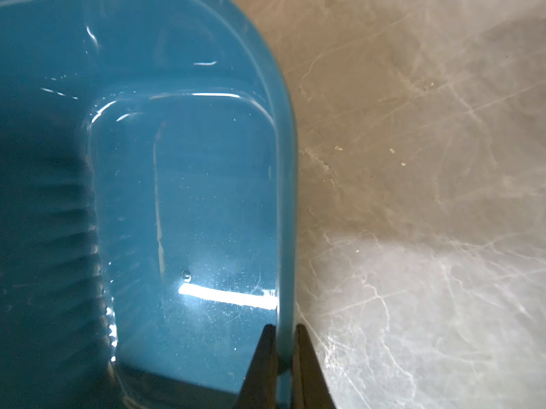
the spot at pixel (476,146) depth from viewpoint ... 116 mm.
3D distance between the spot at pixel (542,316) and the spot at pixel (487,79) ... 116 mm.
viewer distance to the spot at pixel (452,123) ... 118 mm.
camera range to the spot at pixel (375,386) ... 141 mm.
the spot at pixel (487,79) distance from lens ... 112 mm.
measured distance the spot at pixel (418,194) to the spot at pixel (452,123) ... 38 mm.
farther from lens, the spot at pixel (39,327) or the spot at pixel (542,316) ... The spot at pixel (39,327).
